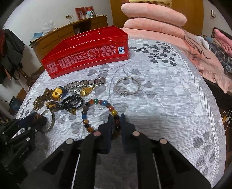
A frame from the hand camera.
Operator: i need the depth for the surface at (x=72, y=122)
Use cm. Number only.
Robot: 12.7
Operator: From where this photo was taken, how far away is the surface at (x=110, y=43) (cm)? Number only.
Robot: 17.9
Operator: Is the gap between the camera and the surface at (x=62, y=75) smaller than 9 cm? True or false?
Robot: false
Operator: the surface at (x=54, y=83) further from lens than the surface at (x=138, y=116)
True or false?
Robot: true
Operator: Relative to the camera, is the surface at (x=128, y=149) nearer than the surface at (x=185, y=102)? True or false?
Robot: true
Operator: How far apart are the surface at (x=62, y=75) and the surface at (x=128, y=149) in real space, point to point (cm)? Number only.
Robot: 24.5
